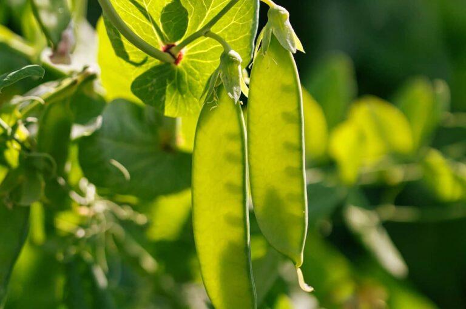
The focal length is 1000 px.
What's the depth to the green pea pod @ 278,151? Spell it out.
twenty-nine centimetres

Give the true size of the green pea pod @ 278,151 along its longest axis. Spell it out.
seven centimetres

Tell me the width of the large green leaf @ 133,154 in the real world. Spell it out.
three centimetres

